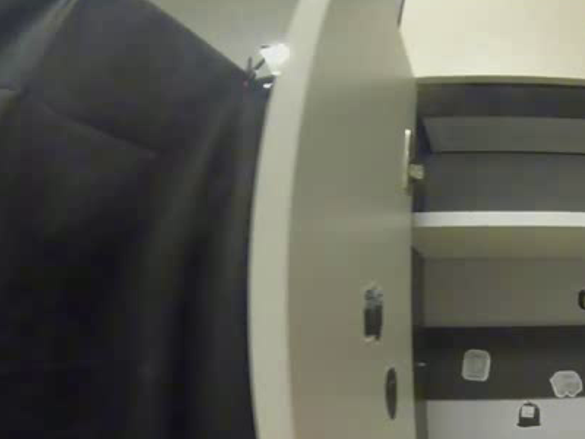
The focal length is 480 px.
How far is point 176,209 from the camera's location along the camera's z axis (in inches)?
15.26

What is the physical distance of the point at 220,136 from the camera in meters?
0.430

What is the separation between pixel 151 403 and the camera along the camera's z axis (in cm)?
33.5

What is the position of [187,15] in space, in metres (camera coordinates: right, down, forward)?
(-0.339, -0.593, 1.109)

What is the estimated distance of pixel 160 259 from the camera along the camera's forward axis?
371 millimetres

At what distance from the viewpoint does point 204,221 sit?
397 millimetres

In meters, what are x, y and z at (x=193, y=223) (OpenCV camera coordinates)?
(-0.085, 0.000, 0.393)

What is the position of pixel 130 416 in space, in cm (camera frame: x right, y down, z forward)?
(-14.1, 15.3, 32.3)

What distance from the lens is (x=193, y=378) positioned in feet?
1.170

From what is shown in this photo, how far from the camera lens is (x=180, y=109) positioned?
40.7 centimetres

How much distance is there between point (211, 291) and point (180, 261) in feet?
0.126

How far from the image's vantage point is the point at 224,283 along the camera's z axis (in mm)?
391

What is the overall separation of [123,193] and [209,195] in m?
0.080

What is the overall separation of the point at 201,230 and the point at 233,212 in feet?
0.119

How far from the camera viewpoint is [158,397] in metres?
0.339
